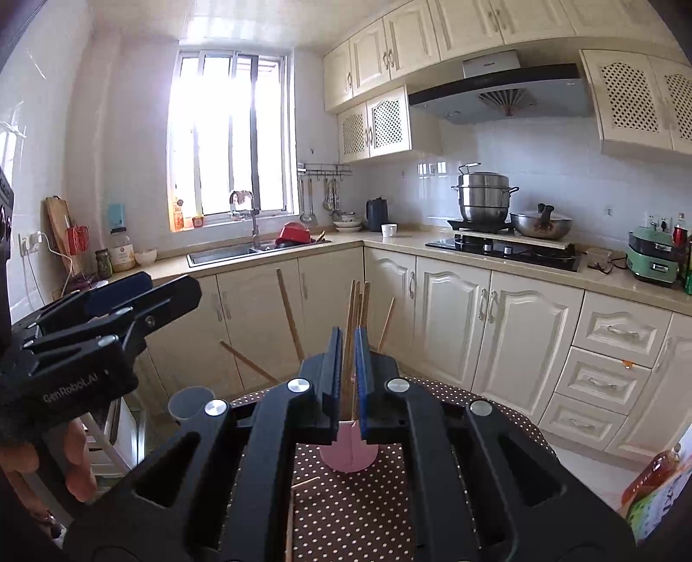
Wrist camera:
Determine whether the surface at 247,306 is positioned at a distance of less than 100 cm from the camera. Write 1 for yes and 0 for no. 0
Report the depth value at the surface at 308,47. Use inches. 63.8 in
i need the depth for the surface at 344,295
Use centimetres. 157.5 cm
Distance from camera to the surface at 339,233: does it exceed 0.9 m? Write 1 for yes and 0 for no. 1
